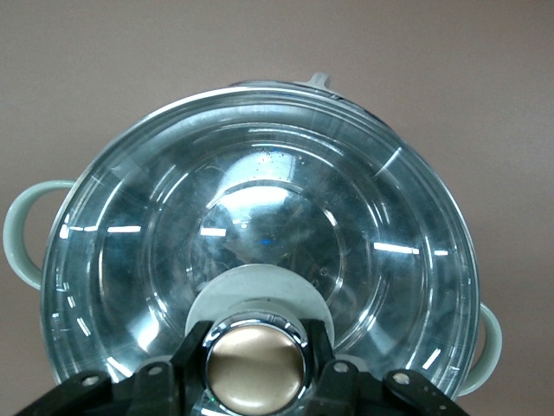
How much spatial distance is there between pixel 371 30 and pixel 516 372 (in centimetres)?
36.4

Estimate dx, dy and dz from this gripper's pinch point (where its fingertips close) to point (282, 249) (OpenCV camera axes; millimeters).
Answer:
(12, -38, 55)

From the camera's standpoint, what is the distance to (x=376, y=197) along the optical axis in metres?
0.20

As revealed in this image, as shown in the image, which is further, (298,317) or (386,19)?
(386,19)

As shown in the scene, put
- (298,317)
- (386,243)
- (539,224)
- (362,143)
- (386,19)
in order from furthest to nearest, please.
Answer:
(539,224) → (386,19) → (386,243) → (362,143) → (298,317)

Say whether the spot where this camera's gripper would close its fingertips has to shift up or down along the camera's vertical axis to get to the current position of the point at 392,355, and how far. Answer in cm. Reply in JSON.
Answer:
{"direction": "down", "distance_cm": 2.6}

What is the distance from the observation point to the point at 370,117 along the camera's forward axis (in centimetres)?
17.5

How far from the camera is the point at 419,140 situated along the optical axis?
0.31 meters

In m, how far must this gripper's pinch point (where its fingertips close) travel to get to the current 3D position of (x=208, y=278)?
0.06

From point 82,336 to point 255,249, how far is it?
4.48 inches

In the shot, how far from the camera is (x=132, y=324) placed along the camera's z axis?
205 mm

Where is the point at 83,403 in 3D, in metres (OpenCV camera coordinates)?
(-0.057, 0.056, 0.097)

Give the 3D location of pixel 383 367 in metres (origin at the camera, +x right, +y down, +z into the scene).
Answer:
(0.063, 0.094, 0.202)

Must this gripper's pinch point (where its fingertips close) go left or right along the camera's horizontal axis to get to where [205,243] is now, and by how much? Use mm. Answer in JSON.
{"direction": "left", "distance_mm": 35}

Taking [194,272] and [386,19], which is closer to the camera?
[194,272]

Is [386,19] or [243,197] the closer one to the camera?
[243,197]

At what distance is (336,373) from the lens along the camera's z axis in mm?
112

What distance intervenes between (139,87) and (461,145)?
0.991 feet

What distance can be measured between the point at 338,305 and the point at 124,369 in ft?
0.46

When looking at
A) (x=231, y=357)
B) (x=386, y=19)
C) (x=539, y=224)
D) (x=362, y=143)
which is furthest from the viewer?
(x=539, y=224)

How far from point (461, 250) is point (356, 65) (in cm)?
19.5

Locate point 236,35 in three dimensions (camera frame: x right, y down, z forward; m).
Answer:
(-0.038, -0.157, 0.299)

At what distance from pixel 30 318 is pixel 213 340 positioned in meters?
0.30

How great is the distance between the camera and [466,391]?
208mm

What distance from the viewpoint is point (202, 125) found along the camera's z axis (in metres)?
0.18

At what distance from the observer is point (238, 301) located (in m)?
0.15

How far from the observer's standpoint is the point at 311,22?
0.978 ft
